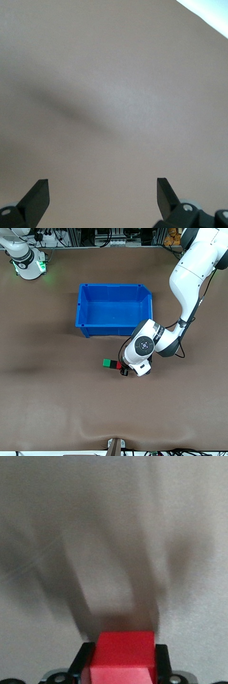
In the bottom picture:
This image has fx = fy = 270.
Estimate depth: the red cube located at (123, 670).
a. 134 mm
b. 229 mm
a.
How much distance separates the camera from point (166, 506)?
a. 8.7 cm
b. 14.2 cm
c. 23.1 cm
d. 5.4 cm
b.
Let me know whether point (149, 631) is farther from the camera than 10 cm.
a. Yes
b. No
a.
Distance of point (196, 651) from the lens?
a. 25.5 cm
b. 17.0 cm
b.
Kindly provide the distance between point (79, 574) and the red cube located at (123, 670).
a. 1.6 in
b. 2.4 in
b.
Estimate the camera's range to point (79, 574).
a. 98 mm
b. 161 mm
b.
